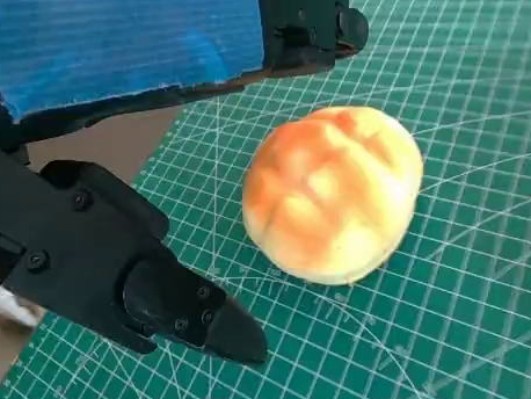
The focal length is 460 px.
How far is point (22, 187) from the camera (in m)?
0.075
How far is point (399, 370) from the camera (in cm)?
16.6
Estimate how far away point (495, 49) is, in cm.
23.3
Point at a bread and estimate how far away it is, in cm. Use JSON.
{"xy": [331, 194], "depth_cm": 16.7}
